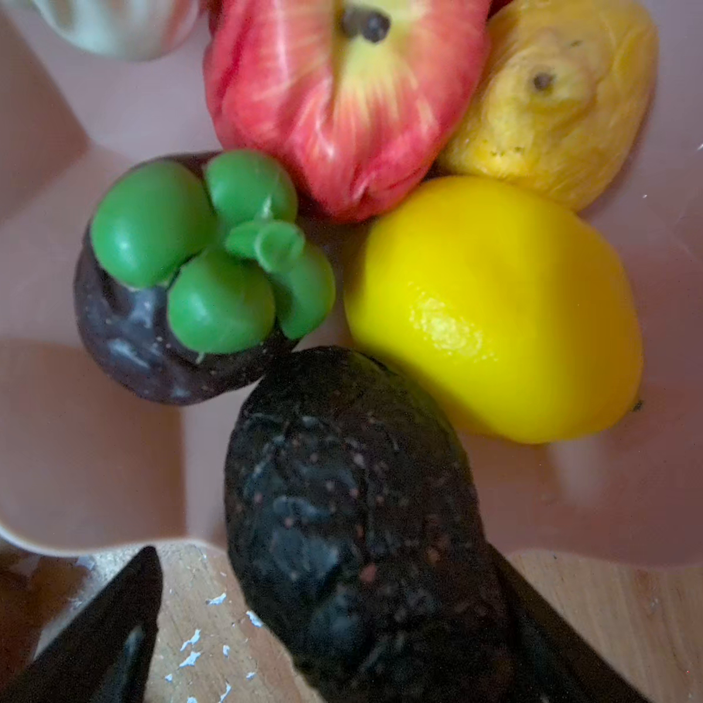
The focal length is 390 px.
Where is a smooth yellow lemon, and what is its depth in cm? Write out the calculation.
Position in the image: (490, 299)
Edge pixels: (385, 215), (628, 409)
Apparent span = √((628 − 385)² + (409 − 215)²) = 311 px
Real span ≈ 7.8 cm
Depth = focal length × real span ÷ apparent span = 390 × 7.8 ÷ 311 = 9.8 cm
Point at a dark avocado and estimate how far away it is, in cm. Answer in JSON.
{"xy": [361, 558], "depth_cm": 6.1}
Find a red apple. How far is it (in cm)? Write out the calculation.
Position in the image: (338, 84)
Edge pixels: (209, 110), (464, 110)
Apparent span = 464 − 209 = 255 px
Real span ≈ 5.8 cm
Depth = focal length × real span ÷ apparent span = 390 × 5.8 ÷ 255 = 8.9 cm
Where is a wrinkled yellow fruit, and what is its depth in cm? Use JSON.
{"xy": [549, 128], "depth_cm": 9.8}
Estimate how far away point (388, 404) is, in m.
0.079
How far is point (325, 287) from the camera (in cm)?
9.3
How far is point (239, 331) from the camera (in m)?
0.081
